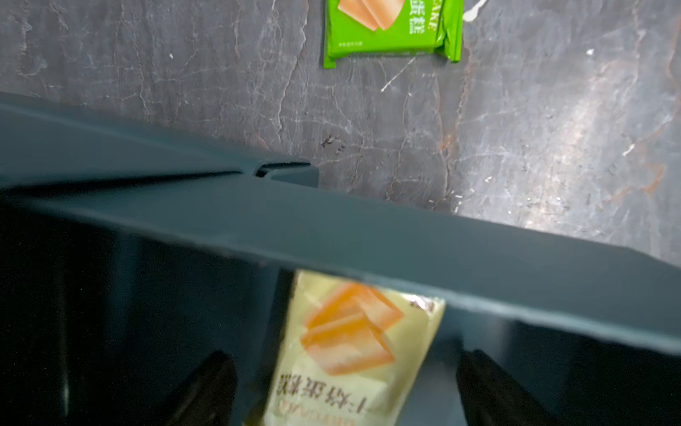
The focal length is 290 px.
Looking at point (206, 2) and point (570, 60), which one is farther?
point (206, 2)

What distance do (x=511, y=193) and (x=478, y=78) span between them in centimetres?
6.1

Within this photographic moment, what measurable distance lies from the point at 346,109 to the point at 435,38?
5.7 cm

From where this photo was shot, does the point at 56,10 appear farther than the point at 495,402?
Yes

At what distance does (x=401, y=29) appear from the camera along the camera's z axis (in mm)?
139

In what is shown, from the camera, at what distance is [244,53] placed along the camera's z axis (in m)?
0.173

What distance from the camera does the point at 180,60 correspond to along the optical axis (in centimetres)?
18.2

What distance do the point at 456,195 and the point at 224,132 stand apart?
14.8cm

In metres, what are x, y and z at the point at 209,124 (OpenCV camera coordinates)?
(-0.085, -0.054, 0.186)

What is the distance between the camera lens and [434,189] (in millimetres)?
164

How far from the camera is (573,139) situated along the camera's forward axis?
14.4 centimetres

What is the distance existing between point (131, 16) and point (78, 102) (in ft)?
0.233

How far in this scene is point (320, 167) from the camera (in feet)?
0.576

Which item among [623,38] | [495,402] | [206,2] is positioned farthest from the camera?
[206,2]

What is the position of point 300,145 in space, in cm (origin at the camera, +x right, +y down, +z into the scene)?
(-2.4, -3.9, 17.6)

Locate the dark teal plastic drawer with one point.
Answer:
(426, 257)

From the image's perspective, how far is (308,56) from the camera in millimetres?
165

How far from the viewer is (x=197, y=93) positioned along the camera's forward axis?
184 millimetres
